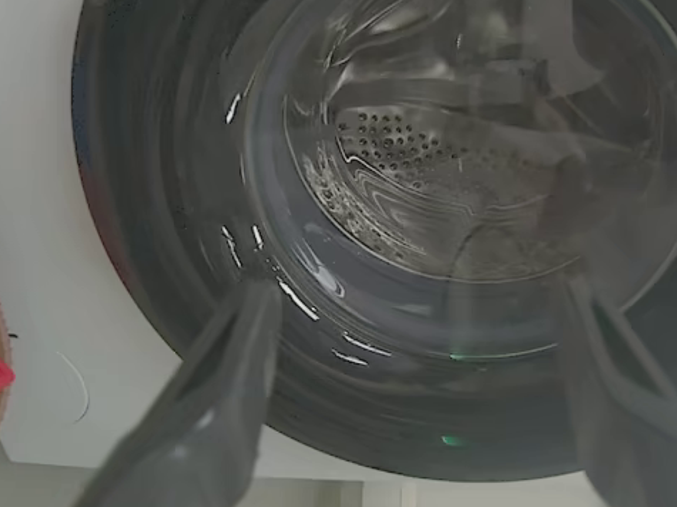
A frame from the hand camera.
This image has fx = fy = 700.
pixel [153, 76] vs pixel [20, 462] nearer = Pixel [153, 76].
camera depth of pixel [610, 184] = 46.7 centimeters.
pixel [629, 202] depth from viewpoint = 46.2 centimeters.
